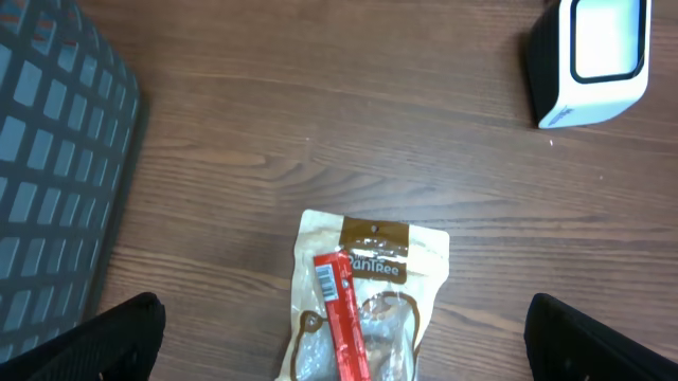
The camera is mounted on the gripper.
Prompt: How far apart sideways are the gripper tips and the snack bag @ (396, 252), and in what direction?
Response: right 2.2in

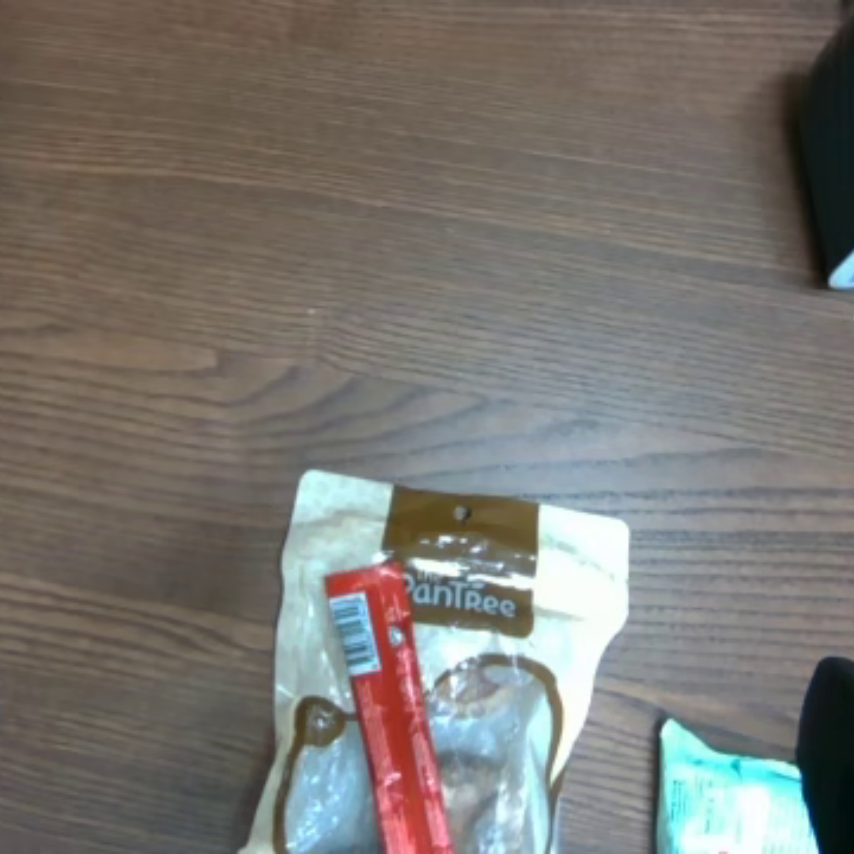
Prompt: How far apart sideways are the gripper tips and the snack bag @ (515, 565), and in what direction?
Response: right 2.3in

